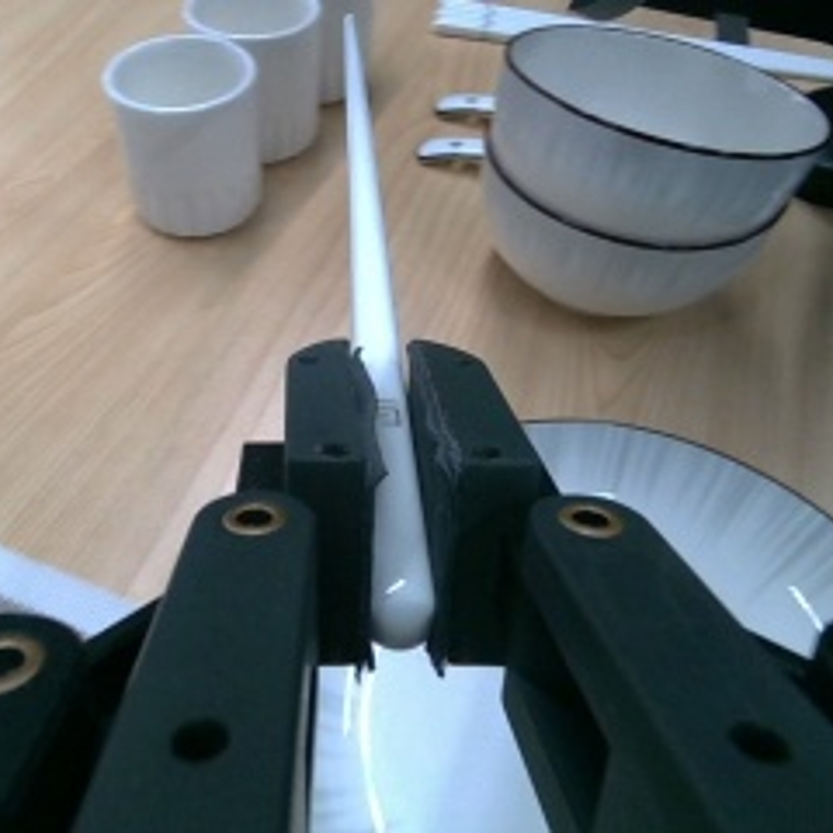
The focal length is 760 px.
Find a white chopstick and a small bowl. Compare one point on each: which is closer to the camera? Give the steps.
White chopstick: at (404, 598), depth ≈ 8.5 cm
Small bowl: at (664, 144), depth ≈ 22.8 cm
Depths: 8.5 < 22.8
Closer to the camera: white chopstick
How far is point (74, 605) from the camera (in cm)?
23.8
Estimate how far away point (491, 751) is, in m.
0.200
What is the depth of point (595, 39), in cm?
30.8
